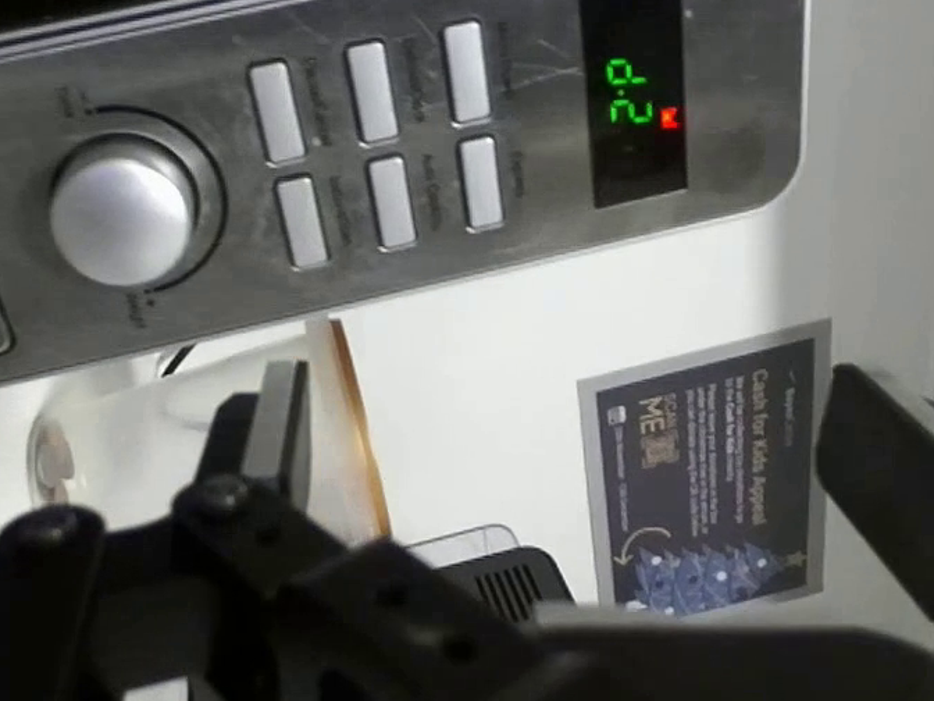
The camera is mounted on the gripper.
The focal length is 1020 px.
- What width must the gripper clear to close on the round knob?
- Roughly 3.1 cm.
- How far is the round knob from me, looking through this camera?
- 22.0 cm, roughly.
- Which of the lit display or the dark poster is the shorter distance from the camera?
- Pretty sure it's the lit display.
